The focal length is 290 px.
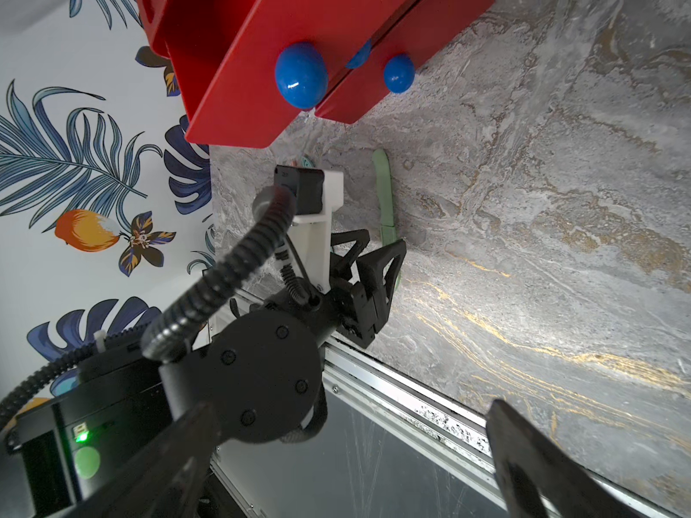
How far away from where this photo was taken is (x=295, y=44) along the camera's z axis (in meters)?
0.16

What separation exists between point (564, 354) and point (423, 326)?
0.14m

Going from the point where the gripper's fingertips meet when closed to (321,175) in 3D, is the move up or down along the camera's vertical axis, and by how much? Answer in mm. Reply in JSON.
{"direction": "up", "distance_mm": 101}

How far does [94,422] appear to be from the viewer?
0.16 m

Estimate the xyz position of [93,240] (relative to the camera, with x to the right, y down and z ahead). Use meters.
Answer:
(-0.456, -0.032, 0.536)

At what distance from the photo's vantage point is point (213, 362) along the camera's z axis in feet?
0.46

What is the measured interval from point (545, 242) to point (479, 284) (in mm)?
71

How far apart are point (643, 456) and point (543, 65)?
12.52 inches

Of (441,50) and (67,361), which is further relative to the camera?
(441,50)

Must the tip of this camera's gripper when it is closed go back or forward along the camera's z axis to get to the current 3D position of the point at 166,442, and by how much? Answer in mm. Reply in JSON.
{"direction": "back", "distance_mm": 21}

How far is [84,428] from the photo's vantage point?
0.16 meters

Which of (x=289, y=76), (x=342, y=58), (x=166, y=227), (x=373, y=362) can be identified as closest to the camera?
(x=289, y=76)

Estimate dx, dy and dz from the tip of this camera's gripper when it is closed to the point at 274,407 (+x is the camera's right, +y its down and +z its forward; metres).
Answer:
(-0.038, 0.021, 0.052)

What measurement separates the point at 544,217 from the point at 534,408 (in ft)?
0.58

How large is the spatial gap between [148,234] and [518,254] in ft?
2.15

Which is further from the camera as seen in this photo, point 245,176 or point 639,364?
point 245,176

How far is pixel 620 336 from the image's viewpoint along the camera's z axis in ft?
0.77

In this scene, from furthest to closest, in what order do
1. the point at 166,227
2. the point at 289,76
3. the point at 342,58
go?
the point at 166,227
the point at 342,58
the point at 289,76

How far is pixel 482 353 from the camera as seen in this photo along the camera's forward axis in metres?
0.31

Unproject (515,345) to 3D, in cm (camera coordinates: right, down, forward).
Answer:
(17.2, 8.1, 28.9)

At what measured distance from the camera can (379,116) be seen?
1.139ft

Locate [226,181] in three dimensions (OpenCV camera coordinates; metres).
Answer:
(-0.241, -0.146, 0.592)

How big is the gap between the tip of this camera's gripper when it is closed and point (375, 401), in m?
0.35

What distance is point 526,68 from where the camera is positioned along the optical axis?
9.77 inches

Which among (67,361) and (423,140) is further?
(423,140)

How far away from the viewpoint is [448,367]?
0.34m

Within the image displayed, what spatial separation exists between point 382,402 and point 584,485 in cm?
37.2
